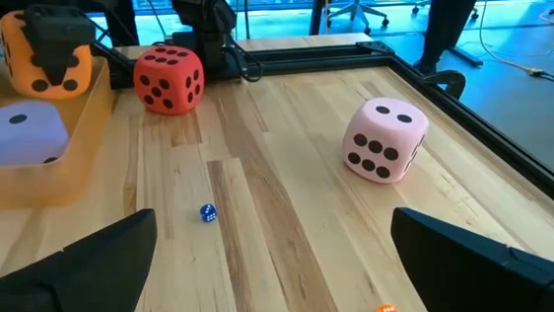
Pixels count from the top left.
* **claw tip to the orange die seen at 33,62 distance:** 37 cm
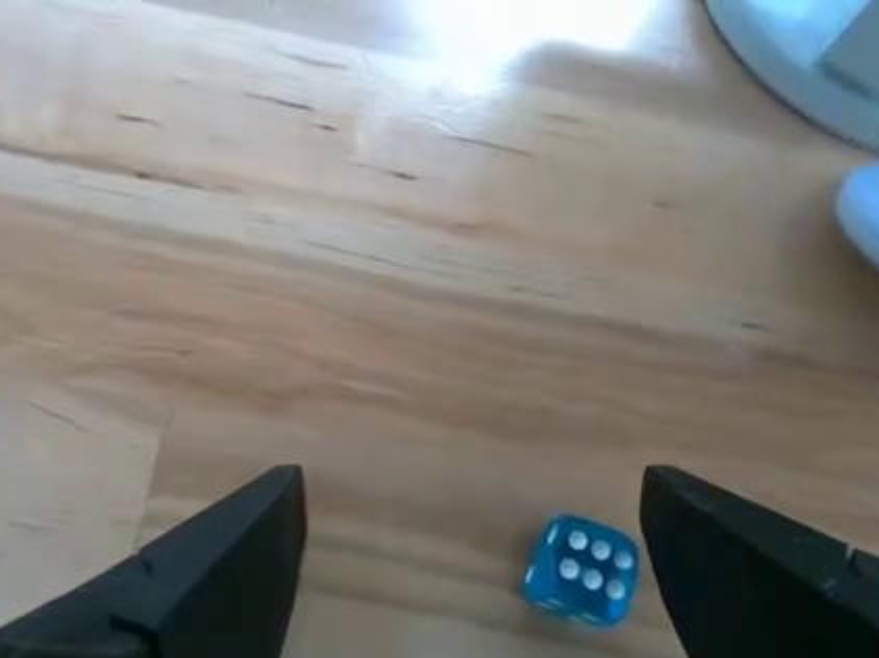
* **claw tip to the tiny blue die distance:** 2 cm
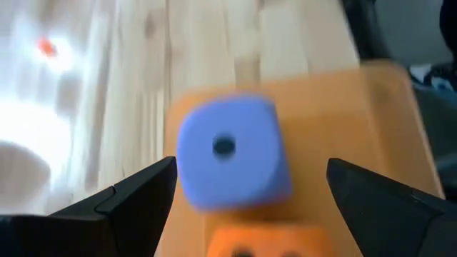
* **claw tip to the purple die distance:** 6 cm
